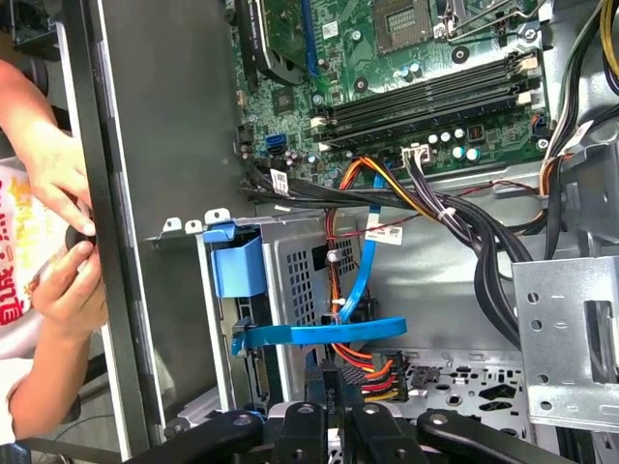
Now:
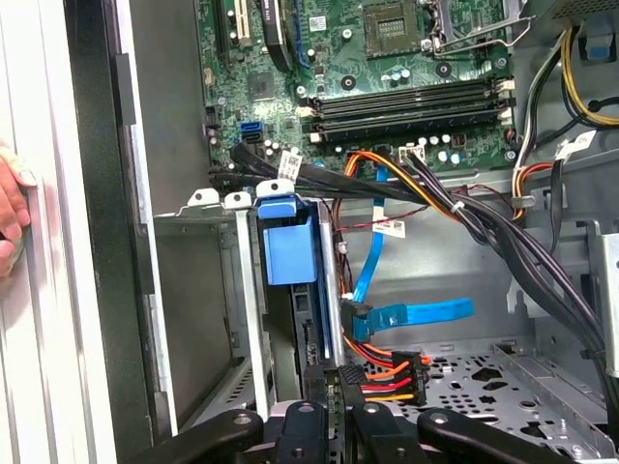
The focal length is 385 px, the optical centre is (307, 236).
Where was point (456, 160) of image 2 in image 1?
[472, 156]
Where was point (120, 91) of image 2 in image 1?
[110, 147]
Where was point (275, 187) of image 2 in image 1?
[217, 215]
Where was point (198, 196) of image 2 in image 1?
[169, 224]
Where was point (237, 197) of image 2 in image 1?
[193, 224]
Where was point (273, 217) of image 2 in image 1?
[214, 241]
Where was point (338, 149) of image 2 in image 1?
[348, 154]
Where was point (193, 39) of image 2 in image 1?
[229, 65]
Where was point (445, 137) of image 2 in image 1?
[458, 132]
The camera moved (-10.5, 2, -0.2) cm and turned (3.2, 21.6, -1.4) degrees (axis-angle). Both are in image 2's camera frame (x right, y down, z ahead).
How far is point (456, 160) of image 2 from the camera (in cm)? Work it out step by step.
Same point in image 1: (472, 156)
Lens distortion: small
Corrected for the turn = (472, 156) rotated by (-3.2, -21.6, 1.4) degrees = (318, 186)
Parallax in x = 318 - 456 = -138 px
Pixels from centre = 318 - 307 = 11 px
Depth = (focal length · move right - pixels from centre · move ahead) / parallax = (385 · (-10.5) - 11 · (-0.2)) / (-138) = (-4042.5 - (-2.2)) / (-138) = -4040.3 / (-138) = 29.3 cm
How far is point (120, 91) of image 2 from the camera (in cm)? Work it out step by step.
Same point in image 1: (110, 147)
Lens distortion: small
Corrected for the turn = (110, 147) rotated by (-3.2, -21.6, 1.4) degrees = (-122, 135)
Parallax in x = -122 - 120 = -242 px
Pixels from centre = -122 - 307 = -429 px
Depth = (focal length · move right - pixels from centre · move ahead) / parallax = (385 · (-10.5) - (-429) · (-0.2)) / (-242) = (-4042.5 - 85.8) / (-242) = -4128.3 / (-242) = 17.1 cm
